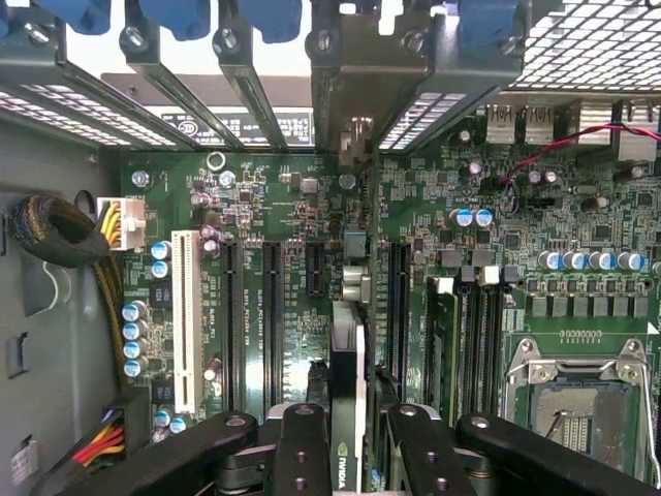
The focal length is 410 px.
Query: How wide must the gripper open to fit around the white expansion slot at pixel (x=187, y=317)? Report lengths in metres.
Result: 0.013
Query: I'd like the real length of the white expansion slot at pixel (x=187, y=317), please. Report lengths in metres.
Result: 0.086
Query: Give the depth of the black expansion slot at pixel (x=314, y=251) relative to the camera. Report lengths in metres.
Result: 0.198
